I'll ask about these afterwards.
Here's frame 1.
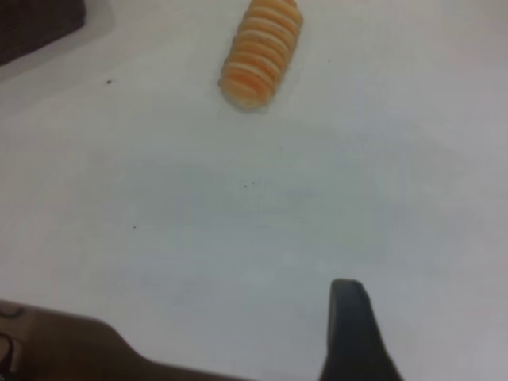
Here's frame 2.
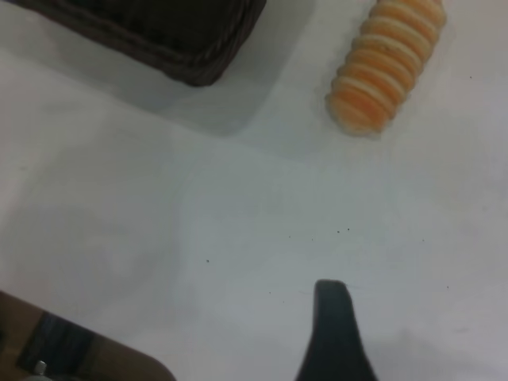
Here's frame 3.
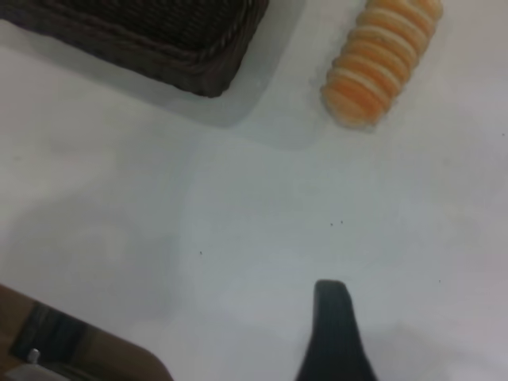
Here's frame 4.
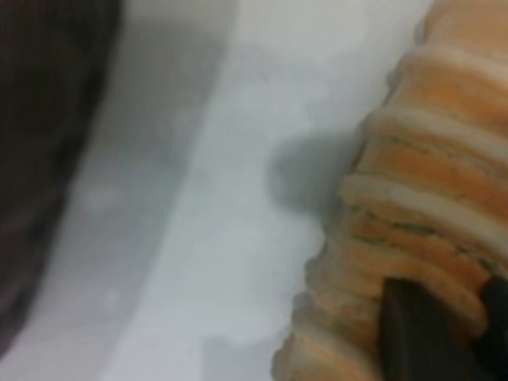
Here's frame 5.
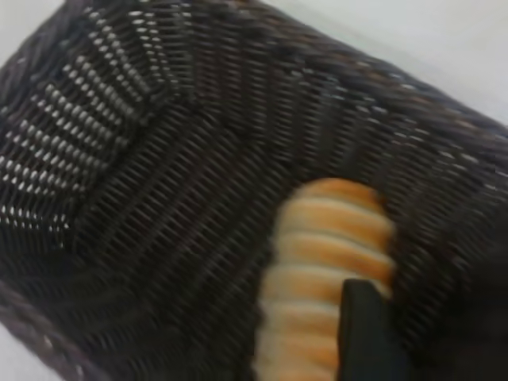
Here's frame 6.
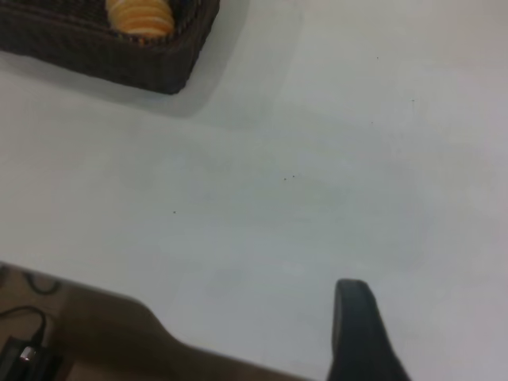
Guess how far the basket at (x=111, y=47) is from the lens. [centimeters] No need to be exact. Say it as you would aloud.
forty-five centimetres

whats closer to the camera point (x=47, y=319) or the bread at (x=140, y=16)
the bread at (x=140, y=16)

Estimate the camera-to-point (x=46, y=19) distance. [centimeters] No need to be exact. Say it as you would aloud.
forty-four centimetres

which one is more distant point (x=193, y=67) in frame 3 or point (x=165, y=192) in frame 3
point (x=165, y=192) in frame 3

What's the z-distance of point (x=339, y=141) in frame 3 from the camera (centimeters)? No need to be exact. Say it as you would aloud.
forty-two centimetres

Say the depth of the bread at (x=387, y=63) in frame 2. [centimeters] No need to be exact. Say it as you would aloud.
forty centimetres

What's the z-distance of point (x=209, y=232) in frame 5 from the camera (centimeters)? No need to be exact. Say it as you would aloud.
thirty-three centimetres

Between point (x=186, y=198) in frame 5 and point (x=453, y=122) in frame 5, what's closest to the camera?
point (x=453, y=122) in frame 5

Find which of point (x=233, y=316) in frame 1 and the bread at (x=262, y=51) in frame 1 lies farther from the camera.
the bread at (x=262, y=51) in frame 1

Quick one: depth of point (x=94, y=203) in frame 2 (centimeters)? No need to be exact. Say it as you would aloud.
forty-three centimetres

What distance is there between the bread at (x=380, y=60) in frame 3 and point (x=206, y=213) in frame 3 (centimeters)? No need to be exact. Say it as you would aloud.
nineteen centimetres

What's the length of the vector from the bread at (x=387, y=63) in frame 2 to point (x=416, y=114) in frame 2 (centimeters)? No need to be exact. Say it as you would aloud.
six centimetres

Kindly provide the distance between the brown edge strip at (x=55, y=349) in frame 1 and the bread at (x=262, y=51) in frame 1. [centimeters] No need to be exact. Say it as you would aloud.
thirty-four centimetres

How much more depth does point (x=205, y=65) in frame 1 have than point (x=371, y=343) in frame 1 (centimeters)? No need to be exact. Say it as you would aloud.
forty-four centimetres

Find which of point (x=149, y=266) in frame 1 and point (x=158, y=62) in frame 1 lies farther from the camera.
point (x=158, y=62) in frame 1

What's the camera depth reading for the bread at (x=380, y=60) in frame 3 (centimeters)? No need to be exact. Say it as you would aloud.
thirty-nine centimetres

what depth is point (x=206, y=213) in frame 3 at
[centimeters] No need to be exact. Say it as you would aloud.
forty-one centimetres

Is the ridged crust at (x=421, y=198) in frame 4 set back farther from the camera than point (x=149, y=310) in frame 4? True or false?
false

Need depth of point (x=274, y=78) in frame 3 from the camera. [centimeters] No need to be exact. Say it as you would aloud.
forty-four centimetres

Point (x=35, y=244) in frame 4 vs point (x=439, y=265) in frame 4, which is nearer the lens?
point (x=439, y=265) in frame 4

